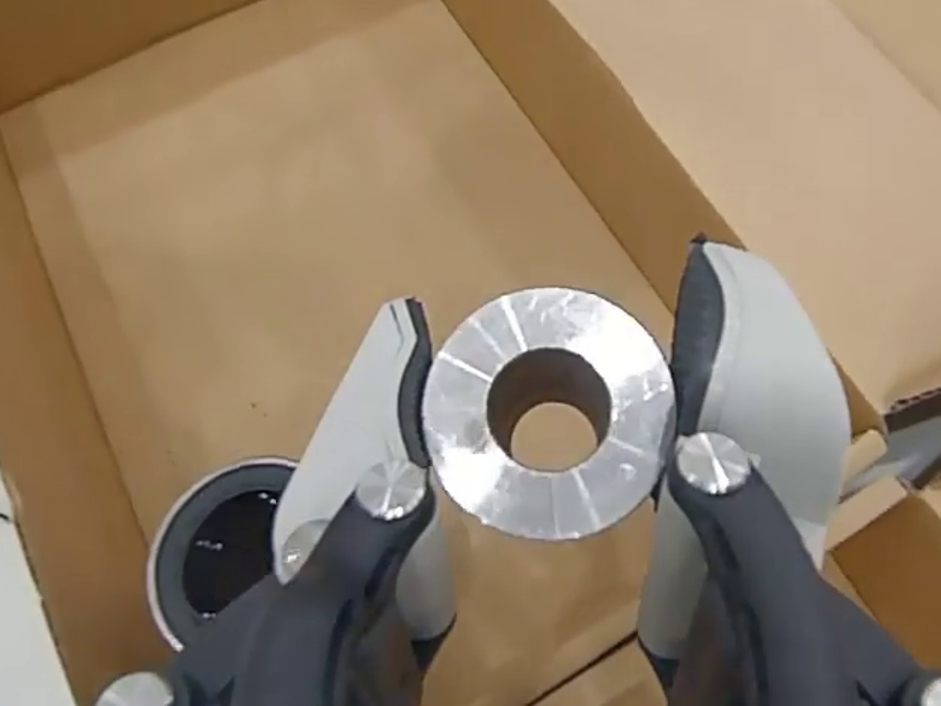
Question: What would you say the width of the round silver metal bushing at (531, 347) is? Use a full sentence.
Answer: The physical width of the round silver metal bushing at (531, 347) comes out to 1.5 in.

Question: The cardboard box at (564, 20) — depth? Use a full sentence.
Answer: From the lens, the cardboard box at (564, 20) is about 10.0 in away.

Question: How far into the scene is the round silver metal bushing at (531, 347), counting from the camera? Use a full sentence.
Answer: Along the camera's viewing axis, the round silver metal bushing at (531, 347) is 4.4 in out.

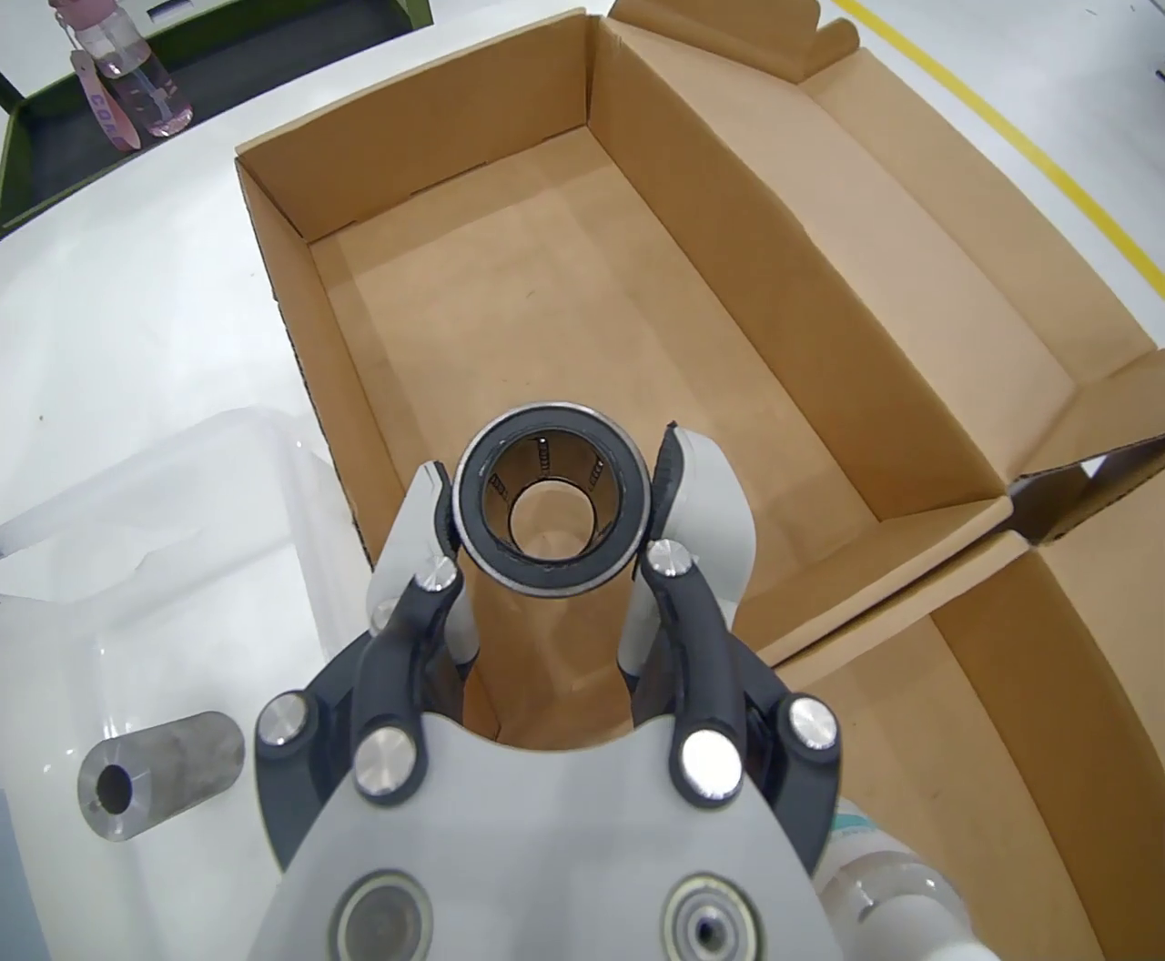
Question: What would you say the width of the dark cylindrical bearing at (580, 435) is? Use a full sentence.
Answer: The physical width of the dark cylindrical bearing at (580, 435) comes out to 1.9 in.

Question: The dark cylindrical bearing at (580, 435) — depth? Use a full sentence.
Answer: From the lens, the dark cylindrical bearing at (580, 435) is about 4.6 in away.

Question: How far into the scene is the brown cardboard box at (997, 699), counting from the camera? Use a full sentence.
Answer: Along the camera's viewing axis, the brown cardboard box at (997, 699) is 6.7 in out.

